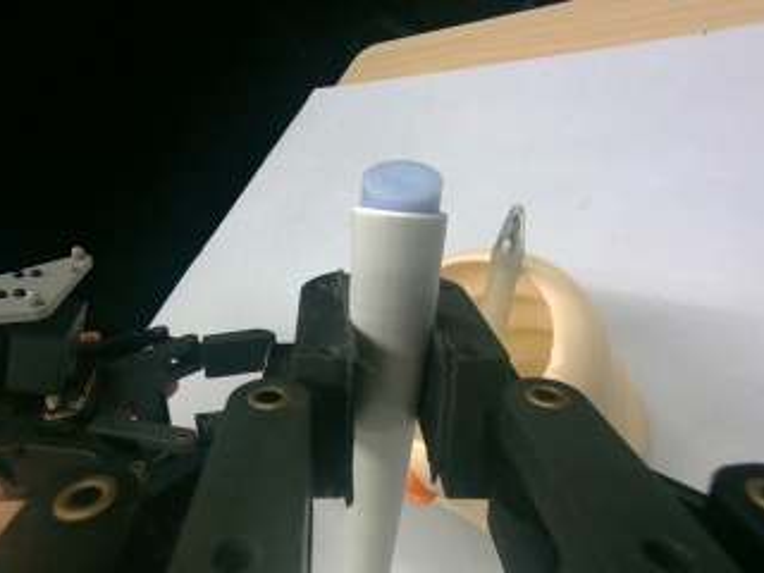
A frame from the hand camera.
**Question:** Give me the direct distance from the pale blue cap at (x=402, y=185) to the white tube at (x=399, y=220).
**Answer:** 0.6 cm

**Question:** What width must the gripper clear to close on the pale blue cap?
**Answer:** 1.2 cm

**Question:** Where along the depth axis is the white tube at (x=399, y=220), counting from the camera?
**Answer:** 7.9 cm

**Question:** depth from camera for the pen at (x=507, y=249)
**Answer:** 18.8 cm

